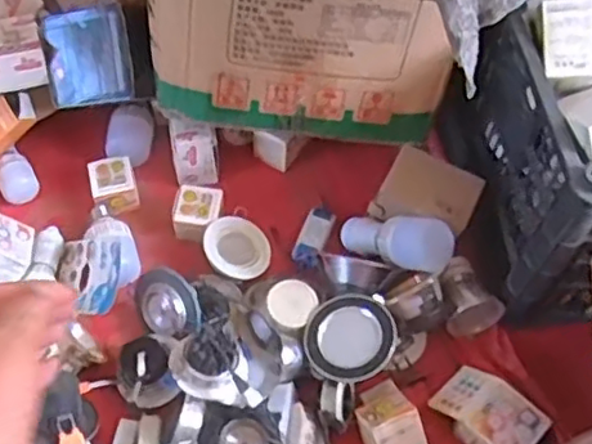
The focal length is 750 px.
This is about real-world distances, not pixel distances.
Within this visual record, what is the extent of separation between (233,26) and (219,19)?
1.6 centimetres

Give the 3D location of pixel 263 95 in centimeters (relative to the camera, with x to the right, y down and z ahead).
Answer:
(-3.7, -14.0, 83.5)

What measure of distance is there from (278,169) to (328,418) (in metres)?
0.35

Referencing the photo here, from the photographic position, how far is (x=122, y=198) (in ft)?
3.11

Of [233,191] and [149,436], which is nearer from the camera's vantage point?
[149,436]

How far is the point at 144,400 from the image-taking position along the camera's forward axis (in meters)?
0.82

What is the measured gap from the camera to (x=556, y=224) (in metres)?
0.75

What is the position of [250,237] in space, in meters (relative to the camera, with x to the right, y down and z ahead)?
(-0.057, 0.019, 0.919)

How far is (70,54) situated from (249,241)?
1.050 feet

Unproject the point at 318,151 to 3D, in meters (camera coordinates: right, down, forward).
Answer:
(0.029, -0.095, 1.019)

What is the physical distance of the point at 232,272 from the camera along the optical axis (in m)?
0.88

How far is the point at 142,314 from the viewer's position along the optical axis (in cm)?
86.1

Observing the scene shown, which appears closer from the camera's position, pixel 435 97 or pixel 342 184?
pixel 435 97

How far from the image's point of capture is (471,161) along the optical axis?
966 millimetres

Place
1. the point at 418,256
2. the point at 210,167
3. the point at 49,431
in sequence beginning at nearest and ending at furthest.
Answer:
the point at 49,431 < the point at 418,256 < the point at 210,167

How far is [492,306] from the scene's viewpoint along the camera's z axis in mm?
866

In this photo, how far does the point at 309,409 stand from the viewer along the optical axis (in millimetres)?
814

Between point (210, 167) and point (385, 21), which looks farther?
point (210, 167)

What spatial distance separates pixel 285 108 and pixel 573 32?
0.30m

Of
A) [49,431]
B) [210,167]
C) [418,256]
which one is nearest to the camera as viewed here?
[49,431]

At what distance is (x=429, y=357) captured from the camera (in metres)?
0.88

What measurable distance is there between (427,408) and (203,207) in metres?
0.35

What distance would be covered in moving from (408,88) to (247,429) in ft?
1.34
